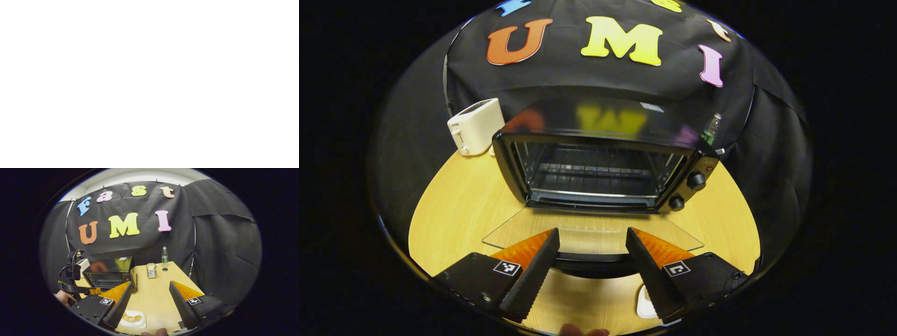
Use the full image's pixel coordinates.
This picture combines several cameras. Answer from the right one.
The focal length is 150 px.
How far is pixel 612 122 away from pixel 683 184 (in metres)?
0.152

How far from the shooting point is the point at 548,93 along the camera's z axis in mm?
509

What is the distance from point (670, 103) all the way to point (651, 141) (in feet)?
1.870

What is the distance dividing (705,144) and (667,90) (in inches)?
20.00

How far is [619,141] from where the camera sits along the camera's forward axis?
6.34 inches

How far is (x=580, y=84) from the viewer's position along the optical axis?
499 millimetres

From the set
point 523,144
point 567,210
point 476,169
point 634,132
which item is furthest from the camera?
point 476,169

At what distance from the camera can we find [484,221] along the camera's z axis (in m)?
0.224

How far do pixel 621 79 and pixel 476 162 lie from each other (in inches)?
24.45

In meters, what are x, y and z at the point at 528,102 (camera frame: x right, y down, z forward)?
(-0.286, -0.325, 0.516)

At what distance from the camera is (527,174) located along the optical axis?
0.719ft

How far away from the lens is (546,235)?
0.420ft

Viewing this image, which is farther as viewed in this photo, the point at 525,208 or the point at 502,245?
the point at 525,208

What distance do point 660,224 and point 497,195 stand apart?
1.180 feet

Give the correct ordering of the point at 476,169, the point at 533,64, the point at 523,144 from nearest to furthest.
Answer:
1. the point at 523,144
2. the point at 476,169
3. the point at 533,64

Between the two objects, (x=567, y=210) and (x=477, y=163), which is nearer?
(x=567, y=210)

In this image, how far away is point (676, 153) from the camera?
6.84 inches

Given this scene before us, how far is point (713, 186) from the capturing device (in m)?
0.364

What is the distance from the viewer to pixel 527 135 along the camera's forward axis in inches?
6.09

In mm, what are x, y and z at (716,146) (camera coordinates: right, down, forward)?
(738, -168, 684)

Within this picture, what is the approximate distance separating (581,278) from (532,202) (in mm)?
175

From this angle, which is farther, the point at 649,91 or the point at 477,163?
the point at 649,91

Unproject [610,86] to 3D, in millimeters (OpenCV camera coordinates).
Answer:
(56, -386, 515)
